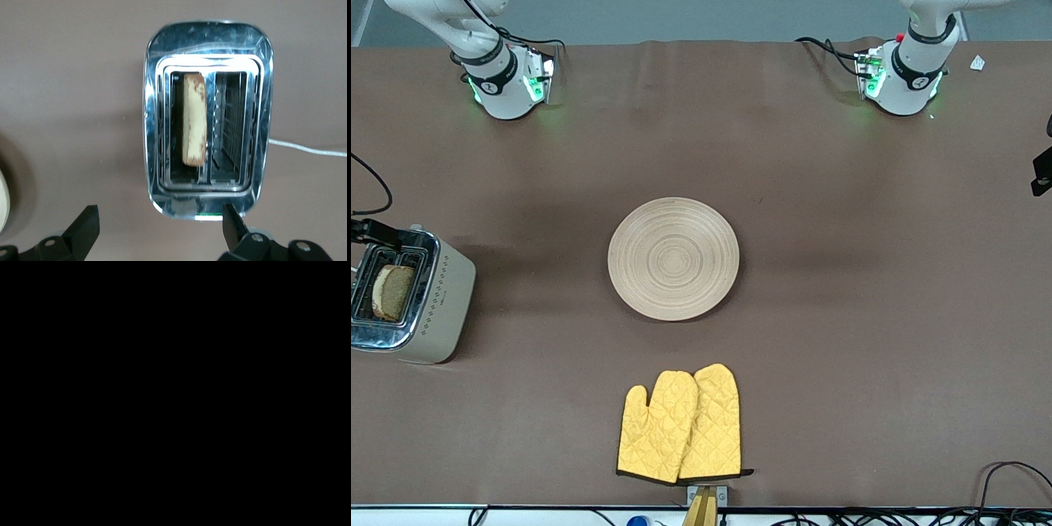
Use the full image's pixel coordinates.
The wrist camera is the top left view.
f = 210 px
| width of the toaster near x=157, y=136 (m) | 0.15 |
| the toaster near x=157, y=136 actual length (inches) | 10 |
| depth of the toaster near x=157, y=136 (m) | 0.26 |
